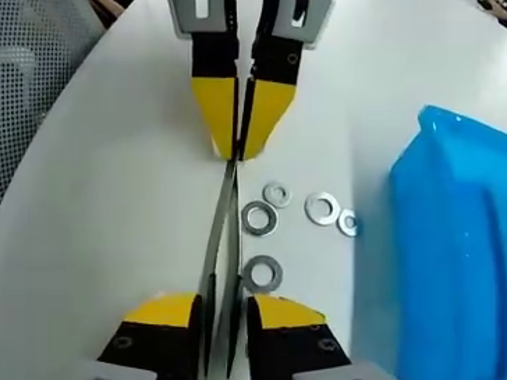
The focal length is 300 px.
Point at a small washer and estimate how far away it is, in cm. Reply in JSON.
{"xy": [251, 206], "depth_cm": 15.0}
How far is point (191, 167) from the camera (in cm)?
16.1
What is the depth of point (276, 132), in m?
0.179
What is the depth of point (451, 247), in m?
0.094
